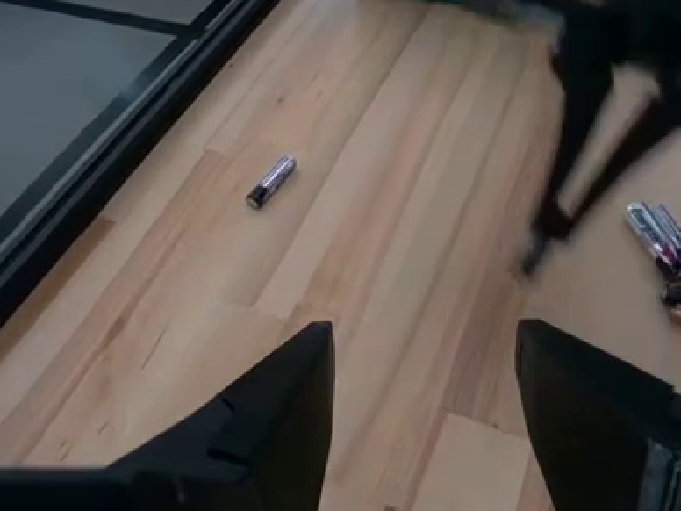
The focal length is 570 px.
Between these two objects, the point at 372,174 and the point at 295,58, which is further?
the point at 295,58

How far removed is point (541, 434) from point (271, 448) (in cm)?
5.0

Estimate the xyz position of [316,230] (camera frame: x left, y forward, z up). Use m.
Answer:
(0.014, 0.349, 0.015)

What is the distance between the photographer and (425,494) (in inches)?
10.01

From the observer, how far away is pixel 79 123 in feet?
5.697

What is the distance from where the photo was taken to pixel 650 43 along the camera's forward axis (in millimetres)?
207

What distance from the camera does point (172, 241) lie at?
35.7cm

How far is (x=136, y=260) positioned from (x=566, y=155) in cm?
25.2

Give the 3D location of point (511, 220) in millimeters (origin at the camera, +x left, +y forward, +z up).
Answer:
(-103, 338, 21)

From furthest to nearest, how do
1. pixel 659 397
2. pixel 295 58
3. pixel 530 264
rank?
pixel 295 58 > pixel 530 264 > pixel 659 397

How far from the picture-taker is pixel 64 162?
1.640m

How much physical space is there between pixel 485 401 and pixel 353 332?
0.077 meters

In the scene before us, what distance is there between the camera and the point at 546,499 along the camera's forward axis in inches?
9.72

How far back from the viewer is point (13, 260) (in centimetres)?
34.1

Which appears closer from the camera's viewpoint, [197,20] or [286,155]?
[286,155]

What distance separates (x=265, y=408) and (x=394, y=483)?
20.8 centimetres

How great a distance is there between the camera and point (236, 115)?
421 mm

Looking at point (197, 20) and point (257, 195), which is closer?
point (257, 195)

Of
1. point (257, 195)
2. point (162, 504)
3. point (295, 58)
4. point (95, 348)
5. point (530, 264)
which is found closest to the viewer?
point (162, 504)

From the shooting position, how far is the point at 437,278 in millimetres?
319

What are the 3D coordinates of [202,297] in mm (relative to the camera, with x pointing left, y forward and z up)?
(79, 330, -24)

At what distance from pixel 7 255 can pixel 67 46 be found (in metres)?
1.964

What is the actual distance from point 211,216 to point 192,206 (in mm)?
17
